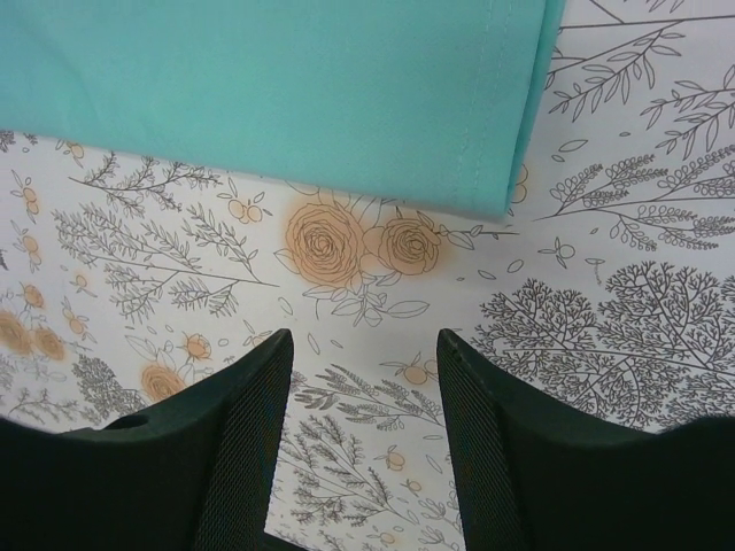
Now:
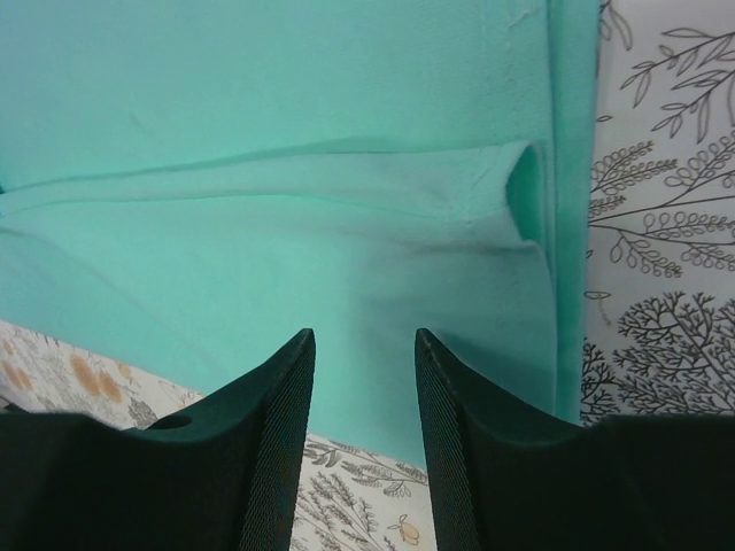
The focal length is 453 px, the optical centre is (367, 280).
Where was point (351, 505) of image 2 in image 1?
[340, 442]
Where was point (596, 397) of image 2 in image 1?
[580, 337]
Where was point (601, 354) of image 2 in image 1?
[589, 305]
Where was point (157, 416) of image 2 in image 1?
[115, 372]
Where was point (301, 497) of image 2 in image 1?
[285, 441]
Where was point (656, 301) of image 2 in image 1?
[635, 267]
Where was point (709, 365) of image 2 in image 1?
[662, 312]
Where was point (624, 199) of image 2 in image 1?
[627, 193]
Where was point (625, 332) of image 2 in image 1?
[610, 289]
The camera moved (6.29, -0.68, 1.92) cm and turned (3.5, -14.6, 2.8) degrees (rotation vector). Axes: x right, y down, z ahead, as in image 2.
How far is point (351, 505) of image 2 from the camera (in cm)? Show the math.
Same point in image 1: (340, 442)
Lens distortion: small
Without the rotation = (340, 442) rotated by (-3.5, 14.6, -2.8) degrees = (466, 476)
Parallax in x = 466 - 351 = 115 px
Pixels from centre = 466 - 367 = 99 px
Depth = (focal length * move right - pixels from centre * move ahead) / parallax = (453 * 6.29 - 99 * 1.92) / 115 = (2849.37 - 190.08) / 115 = 2659.29 / 115 = 23.1 cm
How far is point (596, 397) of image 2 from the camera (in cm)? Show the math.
Same point in image 1: (580, 337)
Lens distortion: small
Without the rotation = (580, 337) rotated by (-3.5, 14.6, -2.8) degrees = (752, 363)
Parallax in x = 752 - 596 = 156 px
Pixels from centre = 752 - 367 = 385 px
Depth = (focal length * move right - pixels from centre * move ahead) / parallax = (453 * 6.29 - 385 * 1.92) / 156 = (2849.37 - 739.2) / 156 = 2110.17 / 156 = 13.5 cm
